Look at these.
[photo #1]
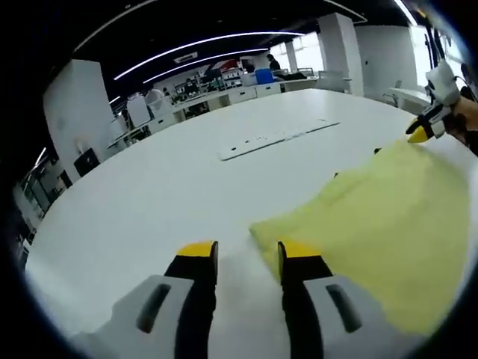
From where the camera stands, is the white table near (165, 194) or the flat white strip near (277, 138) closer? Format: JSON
{"result": "white table"}
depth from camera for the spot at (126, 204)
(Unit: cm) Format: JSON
{"result_cm": 25.0}
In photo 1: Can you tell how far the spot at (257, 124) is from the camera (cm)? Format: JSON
{"result_cm": 40.4}
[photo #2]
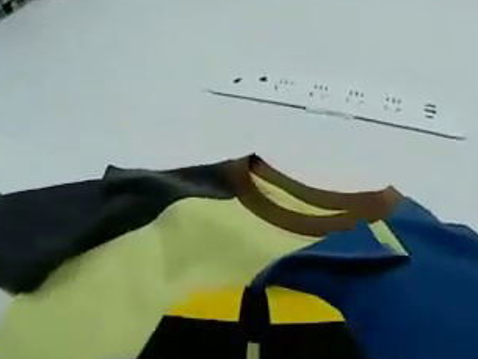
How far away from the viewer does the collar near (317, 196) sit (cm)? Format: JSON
{"result_cm": 26.1}
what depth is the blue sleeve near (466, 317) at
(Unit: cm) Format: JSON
{"result_cm": 16.0}
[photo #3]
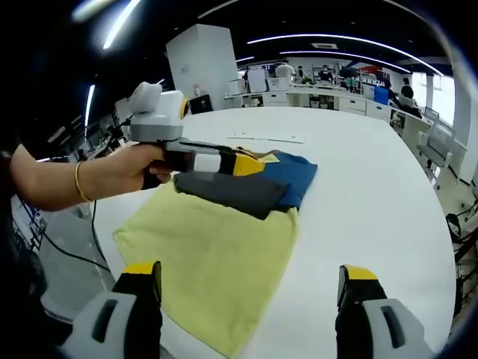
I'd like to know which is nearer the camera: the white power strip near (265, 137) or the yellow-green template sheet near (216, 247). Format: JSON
{"result": "yellow-green template sheet"}
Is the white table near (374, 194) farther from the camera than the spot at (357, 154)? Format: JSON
{"result": false}
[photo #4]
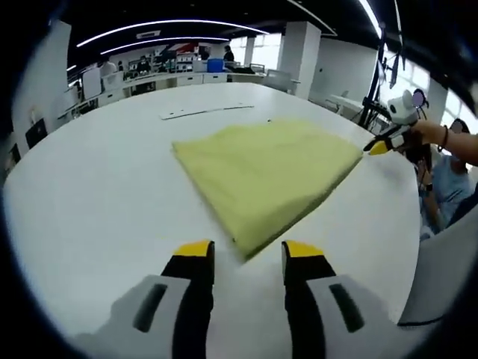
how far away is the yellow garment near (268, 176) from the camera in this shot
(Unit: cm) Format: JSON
{"result_cm": 21.0}
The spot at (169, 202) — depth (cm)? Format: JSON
{"result_cm": 16.7}
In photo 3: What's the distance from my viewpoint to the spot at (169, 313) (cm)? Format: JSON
{"result_cm": 14.9}
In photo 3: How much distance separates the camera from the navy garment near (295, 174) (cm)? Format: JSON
{"result_cm": 31.9}
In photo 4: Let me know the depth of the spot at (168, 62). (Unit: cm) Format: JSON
{"result_cm": 389.3}
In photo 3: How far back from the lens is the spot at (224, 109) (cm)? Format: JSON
{"result_cm": 272.5}
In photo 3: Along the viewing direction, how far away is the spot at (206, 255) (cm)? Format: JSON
{"result_cm": 21.6}
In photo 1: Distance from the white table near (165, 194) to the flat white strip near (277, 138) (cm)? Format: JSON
{"result_cm": 23.7}
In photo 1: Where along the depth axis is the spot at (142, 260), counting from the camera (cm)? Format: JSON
{"result_cm": 14.4}
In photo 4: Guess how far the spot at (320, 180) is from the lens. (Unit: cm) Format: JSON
{"result_cm": 21.9}
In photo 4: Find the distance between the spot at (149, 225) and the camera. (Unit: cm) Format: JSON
{"result_cm": 14.0}
